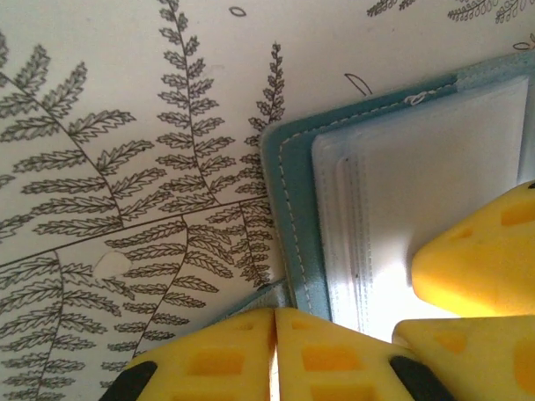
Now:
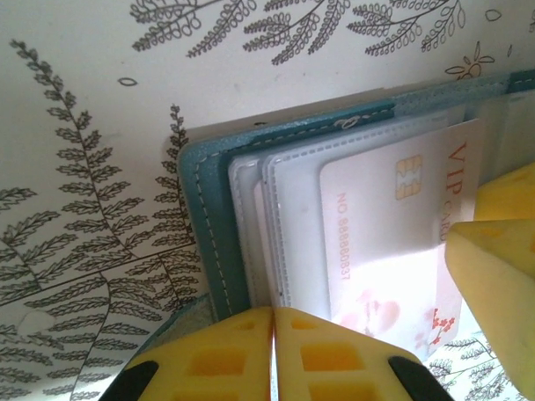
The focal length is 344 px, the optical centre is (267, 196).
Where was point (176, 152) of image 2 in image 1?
[271, 94]
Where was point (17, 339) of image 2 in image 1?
[91, 281]
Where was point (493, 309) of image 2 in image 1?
out of view
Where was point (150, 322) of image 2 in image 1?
[222, 278]
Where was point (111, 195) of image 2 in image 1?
[205, 131]
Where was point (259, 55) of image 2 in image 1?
[356, 4]
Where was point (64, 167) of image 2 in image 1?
[166, 94]
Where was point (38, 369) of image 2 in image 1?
[106, 319]
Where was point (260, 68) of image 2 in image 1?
[356, 17]
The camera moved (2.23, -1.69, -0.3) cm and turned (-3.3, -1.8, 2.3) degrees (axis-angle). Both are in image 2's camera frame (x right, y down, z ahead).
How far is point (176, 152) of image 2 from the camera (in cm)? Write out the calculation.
Match in image 1: (271, 94)
Lens distortion: small
Corrected for the turn = (271, 94) rotated by (3.3, 1.8, -2.3) degrees = (277, 72)
Parallax in x = 277 - 176 = 101 px
Pixels from centre = 277 - 267 = 10 px
Depth = (focal length * move right - pixels from centre * move ahead) / parallax = (344 * 2.23 - 10 * (-0.3)) / 101 = (767.12 - (-3)) / 101 = 770.12 / 101 = 7.6 cm
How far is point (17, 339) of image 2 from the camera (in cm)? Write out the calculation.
Match in image 1: (91, 281)
Lens distortion: small
Corrected for the turn = (91, 281) rotated by (3.3, 1.8, -2.3) degrees = (110, 266)
Parallax in x = 110 - 17 = 93 px
Pixels from centre = 110 - 267 = -157 px
Depth = (focal length * move right - pixels from centre * move ahead) / parallax = (344 * 2.23 - (-157) * (-0.3)) / 93 = (767.12 - 47.1) / 93 = 720.02 / 93 = 7.7 cm
